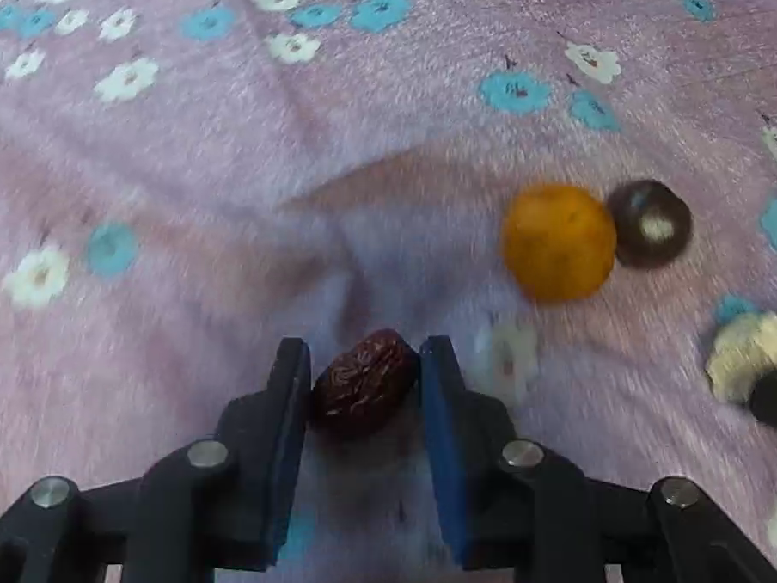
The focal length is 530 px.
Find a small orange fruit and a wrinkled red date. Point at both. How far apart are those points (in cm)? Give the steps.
Small orange fruit: pixel (558, 230), depth ≈ 12.4 cm
Wrinkled red date: pixel (371, 377), depth ≈ 11.5 cm
Gap in the image plane ≈ 5.7 cm
Depth gap = 12.4 − 11.5 = 0.9 cm
Straight-line distance = √(gap in the image plane² + depth gap²) = √(5.7² + 0.9²) = 5.8 cm
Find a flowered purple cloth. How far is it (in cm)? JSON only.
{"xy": [195, 95], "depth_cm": 18.3}
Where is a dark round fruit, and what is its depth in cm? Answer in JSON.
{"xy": [653, 223], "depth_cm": 13.4}
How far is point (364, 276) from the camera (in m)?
0.145
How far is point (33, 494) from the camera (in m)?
0.063
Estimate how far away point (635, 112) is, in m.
0.176
